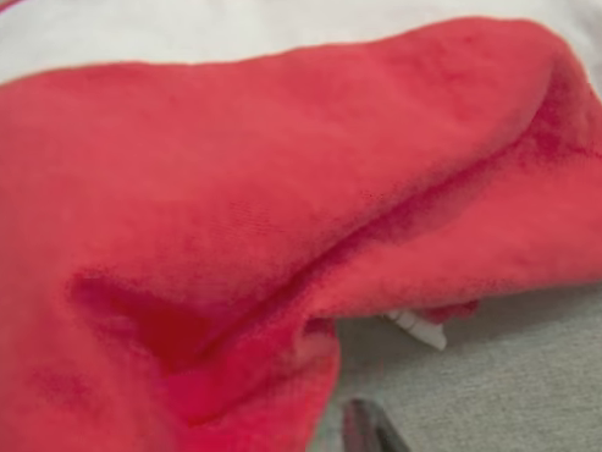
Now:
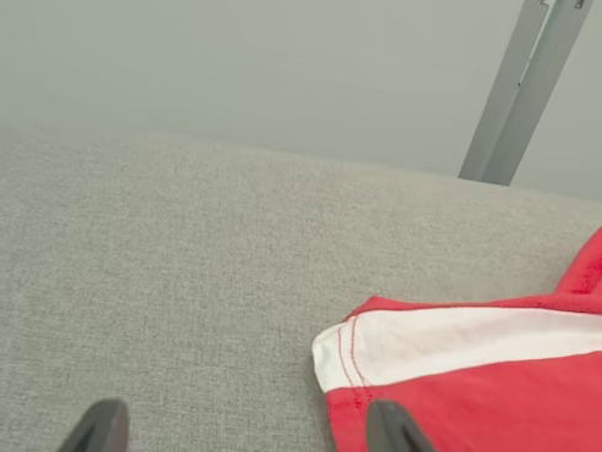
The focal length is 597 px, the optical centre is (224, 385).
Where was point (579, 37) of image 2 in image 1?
out of view
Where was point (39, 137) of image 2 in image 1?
out of view
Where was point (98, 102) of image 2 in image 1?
out of view
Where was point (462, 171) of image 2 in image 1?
out of view
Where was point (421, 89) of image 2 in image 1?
out of view
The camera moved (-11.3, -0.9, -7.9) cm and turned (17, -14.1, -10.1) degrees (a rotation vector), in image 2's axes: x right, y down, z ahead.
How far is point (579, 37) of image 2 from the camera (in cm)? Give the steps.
Match in image 1: out of view, so can't triangulate
Estimated depth ≈ 66.8 cm
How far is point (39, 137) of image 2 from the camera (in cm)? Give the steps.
Match in image 1: out of view, so can't triangulate
Estimated depth ≈ 42.6 cm
